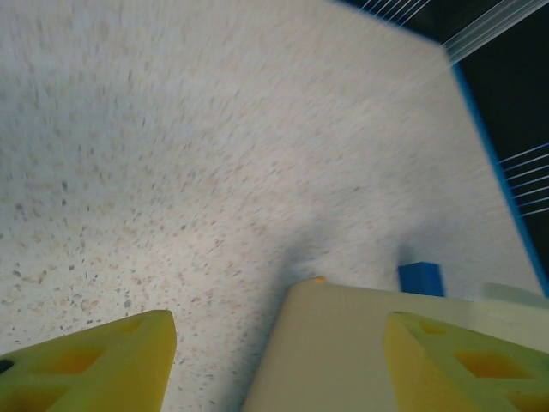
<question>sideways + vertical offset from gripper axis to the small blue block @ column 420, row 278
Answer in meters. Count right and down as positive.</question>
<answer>(0.144, 0.147)</answer>
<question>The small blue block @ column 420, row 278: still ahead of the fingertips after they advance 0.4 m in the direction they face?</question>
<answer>No.</answer>
